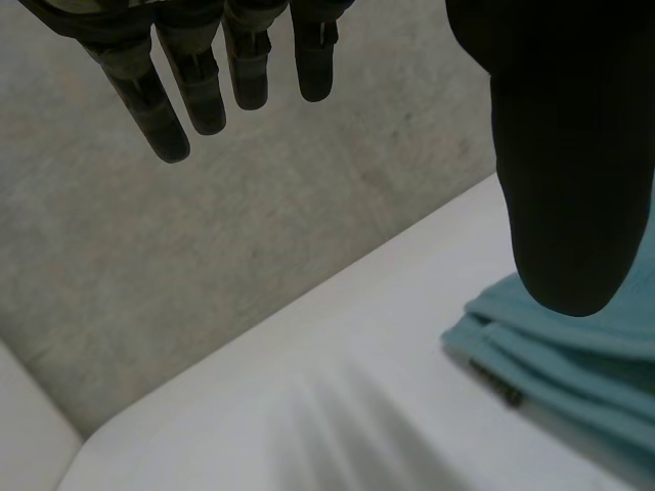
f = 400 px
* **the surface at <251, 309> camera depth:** 0.65 meters
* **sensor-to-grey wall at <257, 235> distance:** 0.64 meters
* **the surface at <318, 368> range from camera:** 0.44 meters
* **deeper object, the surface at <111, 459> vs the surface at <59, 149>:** the surface at <59, 149>
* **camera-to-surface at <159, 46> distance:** 0.58 meters
